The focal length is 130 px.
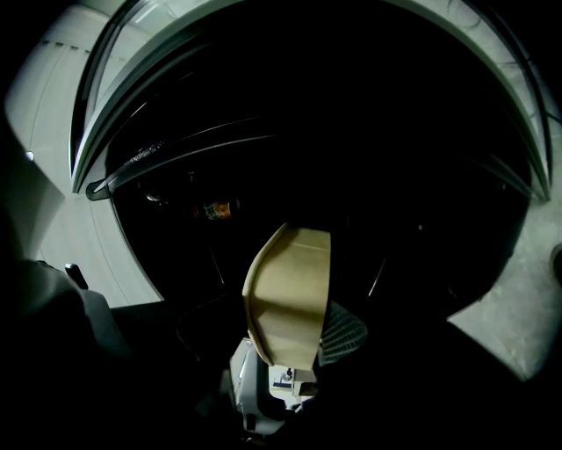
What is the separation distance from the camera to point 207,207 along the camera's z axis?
0.918 ft

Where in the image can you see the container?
(290, 293)
